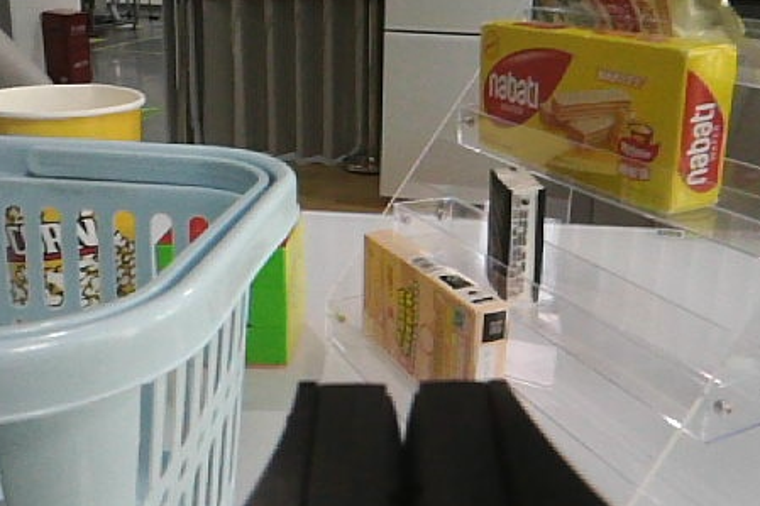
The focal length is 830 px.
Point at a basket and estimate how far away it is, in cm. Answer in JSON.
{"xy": [44, 398], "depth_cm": 21.1}
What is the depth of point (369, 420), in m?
0.101
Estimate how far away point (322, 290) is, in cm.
73.3
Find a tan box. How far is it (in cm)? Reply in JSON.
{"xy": [439, 322], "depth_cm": 52.1}
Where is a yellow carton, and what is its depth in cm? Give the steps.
Position in the image: (620, 112)
Opposite edges: (595, 186), (610, 33)
Size in pixels = sqrt((610 - 595)**2 + (186 - 33)**2) = 154 px
True size ~ 9.0 cm
Distance from the camera = focal length * true size / size in pixels = 830 * 9.0 / 154 = 48.5 cm
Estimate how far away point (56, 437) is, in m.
0.232
